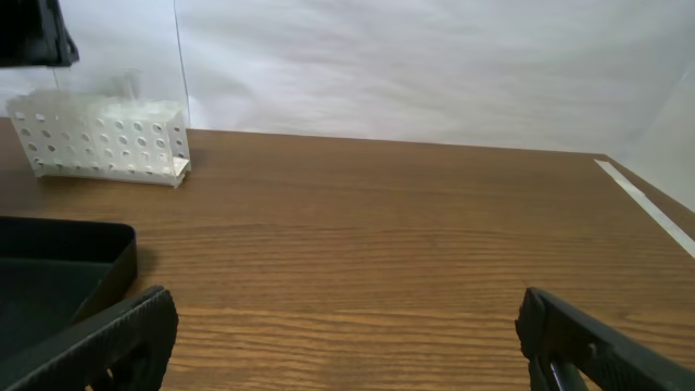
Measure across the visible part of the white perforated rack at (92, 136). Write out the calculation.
True span ~ 10.1 cm
Edge pixels: (95, 177), (101, 96)
Span in pixels = sqrt((101 - 95)**2 + (177 - 96)**2) = 81 px
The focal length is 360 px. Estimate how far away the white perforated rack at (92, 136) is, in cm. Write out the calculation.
Depth = focal length * true span / span in pixels = 360 * 10.1 / 81 = 44.9 cm
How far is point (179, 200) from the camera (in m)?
0.432
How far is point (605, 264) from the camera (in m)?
0.409
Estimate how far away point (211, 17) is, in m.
0.524
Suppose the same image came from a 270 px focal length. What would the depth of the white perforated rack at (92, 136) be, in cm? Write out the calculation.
Depth = focal length * true span / span in pixels = 270 * 10.1 / 81 = 33.7 cm
